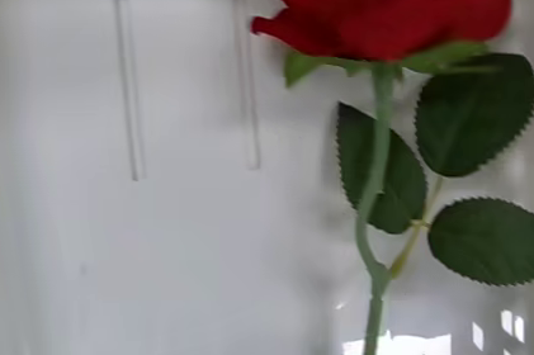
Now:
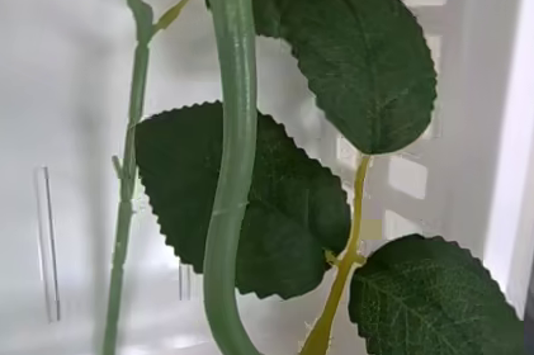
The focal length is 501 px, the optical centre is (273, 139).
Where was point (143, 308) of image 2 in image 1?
out of view
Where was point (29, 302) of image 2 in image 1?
out of view
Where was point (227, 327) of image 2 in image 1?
moved
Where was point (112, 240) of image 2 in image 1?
out of view
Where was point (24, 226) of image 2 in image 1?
out of view
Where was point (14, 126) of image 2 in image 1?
out of view
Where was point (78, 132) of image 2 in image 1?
out of view
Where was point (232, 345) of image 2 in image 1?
moved
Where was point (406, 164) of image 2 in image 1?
out of view
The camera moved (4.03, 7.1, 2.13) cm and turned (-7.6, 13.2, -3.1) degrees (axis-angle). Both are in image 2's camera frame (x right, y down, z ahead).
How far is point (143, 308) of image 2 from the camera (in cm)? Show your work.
Match in image 1: out of view, so can't triangulate
Depth by eye ~ 23.8 cm
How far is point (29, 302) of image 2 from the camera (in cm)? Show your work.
Match in image 1: out of view, so can't triangulate
Depth by eye ~ 21.7 cm
